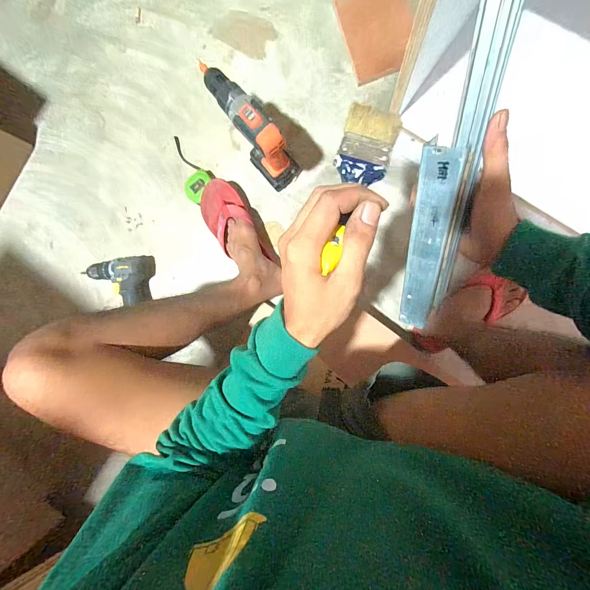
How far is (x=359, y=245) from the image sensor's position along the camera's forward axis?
0.721ft

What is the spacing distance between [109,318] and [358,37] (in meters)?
0.773

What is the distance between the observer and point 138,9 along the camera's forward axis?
0.746m

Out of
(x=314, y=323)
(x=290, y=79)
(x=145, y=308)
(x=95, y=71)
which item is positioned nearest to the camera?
(x=314, y=323)

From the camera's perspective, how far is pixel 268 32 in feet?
2.289

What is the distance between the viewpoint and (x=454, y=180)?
30.3 centimetres

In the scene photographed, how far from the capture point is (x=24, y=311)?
824 millimetres

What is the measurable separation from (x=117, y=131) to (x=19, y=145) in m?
0.315

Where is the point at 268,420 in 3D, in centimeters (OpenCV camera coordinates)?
(-2.8, 13.3, 31.2)

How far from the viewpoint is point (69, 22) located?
2.556 feet

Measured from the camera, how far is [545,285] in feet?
0.981

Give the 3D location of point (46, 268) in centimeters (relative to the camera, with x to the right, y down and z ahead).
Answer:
(-68.5, -7.4, 81.0)

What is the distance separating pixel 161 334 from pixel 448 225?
43.1 cm

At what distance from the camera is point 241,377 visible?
0.302 meters

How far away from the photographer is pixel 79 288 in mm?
781

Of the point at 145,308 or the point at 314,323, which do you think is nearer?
the point at 314,323

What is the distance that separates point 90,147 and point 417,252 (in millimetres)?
880

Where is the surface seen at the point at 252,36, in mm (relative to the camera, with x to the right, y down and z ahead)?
(-102, -620, 707)

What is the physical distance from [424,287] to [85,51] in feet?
3.405

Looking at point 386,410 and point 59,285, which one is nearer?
point 386,410

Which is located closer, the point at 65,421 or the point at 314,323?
the point at 314,323

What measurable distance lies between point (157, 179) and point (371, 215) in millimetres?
723

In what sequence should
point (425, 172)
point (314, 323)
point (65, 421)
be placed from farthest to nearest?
point (65, 421), point (425, 172), point (314, 323)
